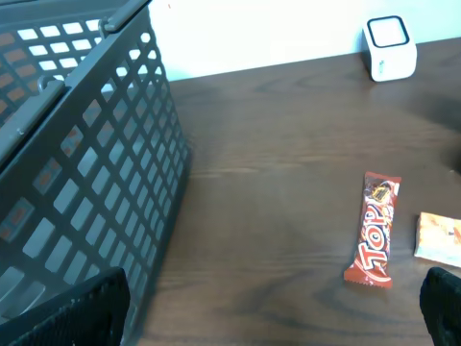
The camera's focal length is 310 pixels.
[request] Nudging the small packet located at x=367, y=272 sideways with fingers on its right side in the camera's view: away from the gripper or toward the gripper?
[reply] toward the gripper
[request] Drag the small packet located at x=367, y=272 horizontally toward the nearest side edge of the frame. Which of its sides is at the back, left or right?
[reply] left
